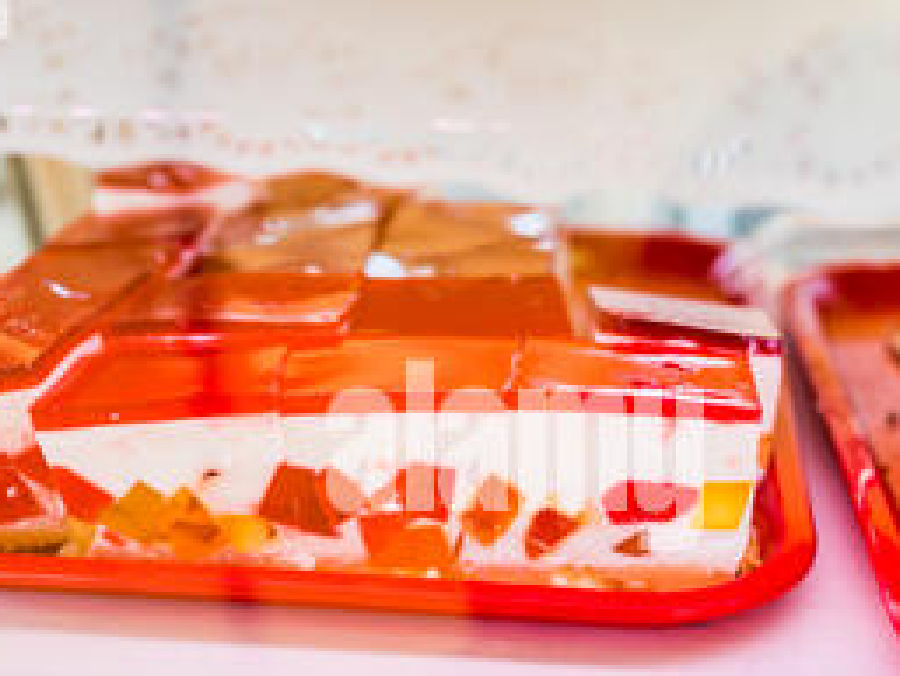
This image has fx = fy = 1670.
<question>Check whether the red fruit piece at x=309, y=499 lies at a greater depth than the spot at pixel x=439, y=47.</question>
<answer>yes</answer>
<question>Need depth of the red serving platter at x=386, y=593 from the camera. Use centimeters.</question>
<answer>44cm</answer>
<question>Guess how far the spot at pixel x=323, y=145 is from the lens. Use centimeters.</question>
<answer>34cm</answer>
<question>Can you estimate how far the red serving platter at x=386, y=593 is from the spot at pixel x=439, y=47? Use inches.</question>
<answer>6in</answer>
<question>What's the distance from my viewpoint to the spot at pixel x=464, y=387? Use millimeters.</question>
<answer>429mm</answer>
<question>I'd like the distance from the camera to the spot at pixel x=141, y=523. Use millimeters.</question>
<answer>452mm</answer>
